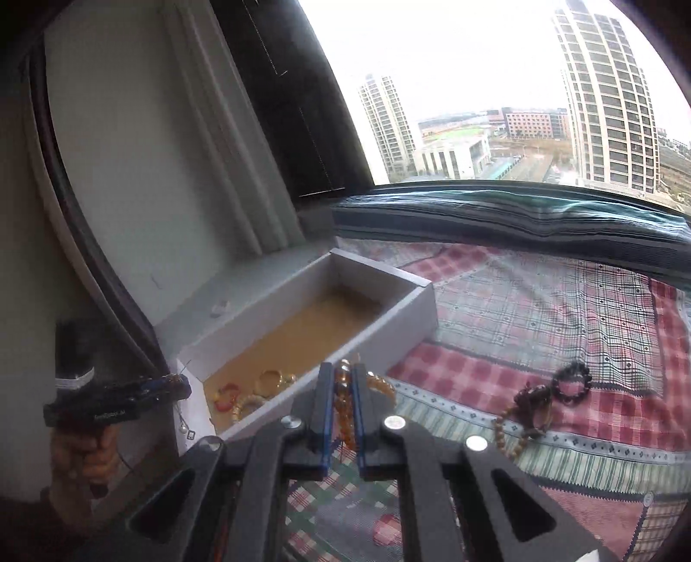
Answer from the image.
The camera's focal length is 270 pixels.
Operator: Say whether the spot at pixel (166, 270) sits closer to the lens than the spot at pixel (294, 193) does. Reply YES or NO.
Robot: YES
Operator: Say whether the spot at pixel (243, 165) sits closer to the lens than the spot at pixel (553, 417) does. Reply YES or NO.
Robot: NO
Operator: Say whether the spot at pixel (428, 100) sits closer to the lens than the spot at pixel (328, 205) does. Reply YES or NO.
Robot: YES
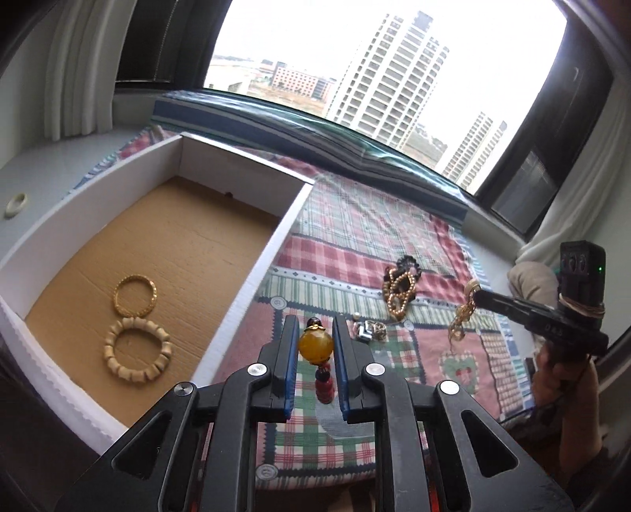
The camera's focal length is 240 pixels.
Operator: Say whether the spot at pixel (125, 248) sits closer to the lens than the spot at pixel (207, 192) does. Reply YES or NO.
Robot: YES
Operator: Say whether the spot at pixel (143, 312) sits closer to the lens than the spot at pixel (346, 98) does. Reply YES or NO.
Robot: YES
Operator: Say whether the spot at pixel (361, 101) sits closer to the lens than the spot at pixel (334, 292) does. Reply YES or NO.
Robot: NO
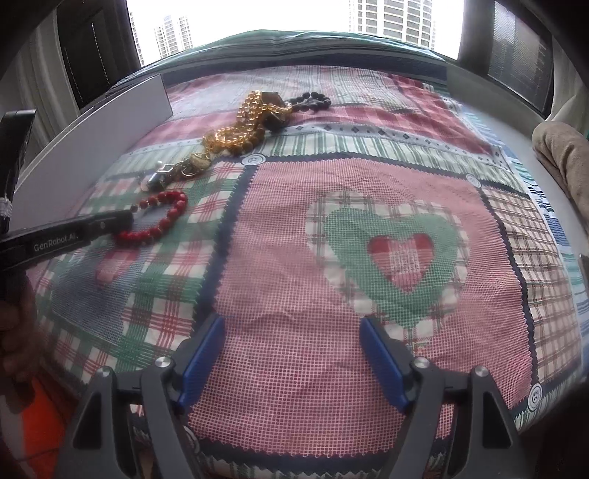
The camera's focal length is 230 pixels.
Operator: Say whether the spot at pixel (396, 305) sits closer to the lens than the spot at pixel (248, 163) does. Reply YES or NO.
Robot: YES
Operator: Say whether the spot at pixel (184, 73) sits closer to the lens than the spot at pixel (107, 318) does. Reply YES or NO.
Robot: NO
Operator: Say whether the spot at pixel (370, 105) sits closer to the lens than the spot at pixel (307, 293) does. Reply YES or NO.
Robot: NO
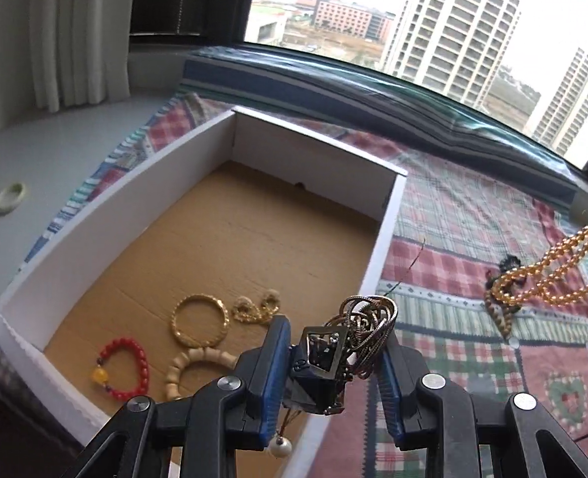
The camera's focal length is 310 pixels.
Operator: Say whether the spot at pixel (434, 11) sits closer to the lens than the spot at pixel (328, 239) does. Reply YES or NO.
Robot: NO
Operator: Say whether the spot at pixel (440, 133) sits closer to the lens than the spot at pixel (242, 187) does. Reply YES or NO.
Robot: NO
